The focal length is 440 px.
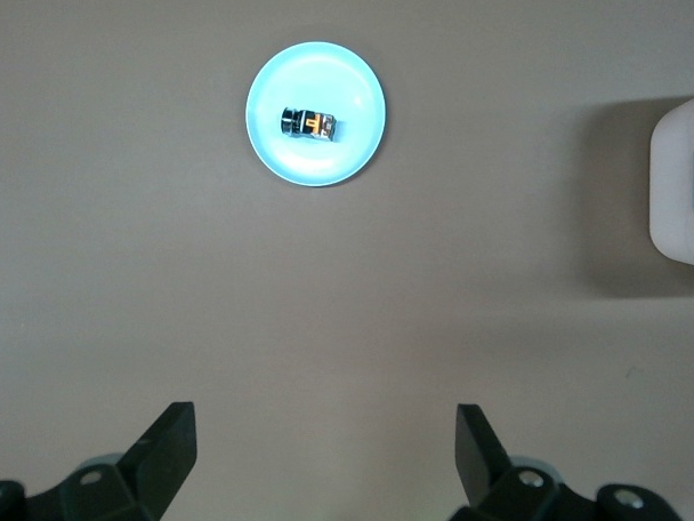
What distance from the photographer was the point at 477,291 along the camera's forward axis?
1.973ft

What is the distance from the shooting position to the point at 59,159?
63.7cm

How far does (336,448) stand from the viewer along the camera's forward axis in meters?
0.641

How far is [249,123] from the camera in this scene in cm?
58.9

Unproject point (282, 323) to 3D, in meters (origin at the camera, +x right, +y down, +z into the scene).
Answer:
(-0.091, 0.090, 0.630)

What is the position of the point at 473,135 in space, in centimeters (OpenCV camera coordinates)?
(16.7, -16.6, 58.2)

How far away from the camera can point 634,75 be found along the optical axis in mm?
556

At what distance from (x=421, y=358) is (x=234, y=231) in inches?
12.47

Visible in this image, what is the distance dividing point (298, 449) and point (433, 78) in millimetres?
553

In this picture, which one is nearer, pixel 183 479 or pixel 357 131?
pixel 183 479

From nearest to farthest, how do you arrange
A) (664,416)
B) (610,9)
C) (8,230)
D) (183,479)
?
1. (183,479)
2. (610,9)
3. (664,416)
4. (8,230)

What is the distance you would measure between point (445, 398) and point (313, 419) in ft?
0.631

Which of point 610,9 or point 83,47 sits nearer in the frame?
point 610,9

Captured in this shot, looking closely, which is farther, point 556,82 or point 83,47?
point 83,47

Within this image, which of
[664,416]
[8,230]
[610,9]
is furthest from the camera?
[8,230]

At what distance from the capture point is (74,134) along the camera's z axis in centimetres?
63.1

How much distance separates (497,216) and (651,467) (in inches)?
16.21

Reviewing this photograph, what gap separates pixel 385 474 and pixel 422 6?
0.648 metres

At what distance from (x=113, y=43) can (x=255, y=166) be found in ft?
0.856

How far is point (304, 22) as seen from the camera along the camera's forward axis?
589 mm

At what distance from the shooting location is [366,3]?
0.579 metres

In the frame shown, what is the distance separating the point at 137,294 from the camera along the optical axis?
2.119ft

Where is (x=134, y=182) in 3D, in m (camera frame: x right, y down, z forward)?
(-0.302, -0.111, 0.630)
